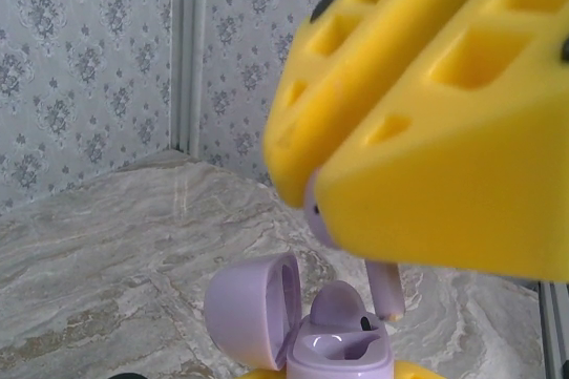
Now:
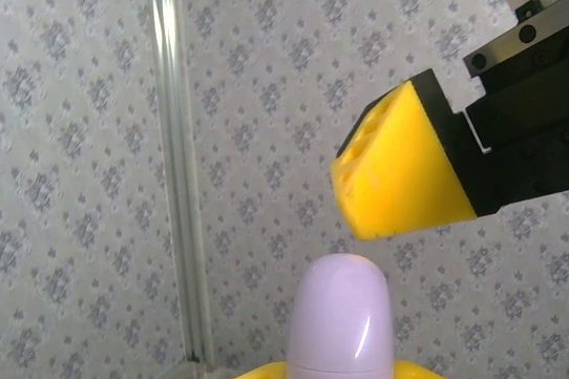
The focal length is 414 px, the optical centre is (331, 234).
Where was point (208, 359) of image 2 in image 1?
[191, 154]
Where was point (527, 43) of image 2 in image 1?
moved
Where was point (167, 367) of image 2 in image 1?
[151, 151]
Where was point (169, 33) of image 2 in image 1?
out of view
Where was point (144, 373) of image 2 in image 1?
[128, 147]
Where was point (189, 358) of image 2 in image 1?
[173, 147]
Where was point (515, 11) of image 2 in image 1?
moved
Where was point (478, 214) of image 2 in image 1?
moved
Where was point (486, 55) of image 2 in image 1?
moved
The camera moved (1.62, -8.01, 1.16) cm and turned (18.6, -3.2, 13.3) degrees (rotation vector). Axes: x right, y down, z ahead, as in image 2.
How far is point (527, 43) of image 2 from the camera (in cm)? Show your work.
In image 1: it moved, so can't triangulate
Estimated depth ~ 14.6 cm
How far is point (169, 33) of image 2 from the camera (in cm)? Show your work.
In image 1: out of view, so can't triangulate
Estimated depth ~ 70.3 cm
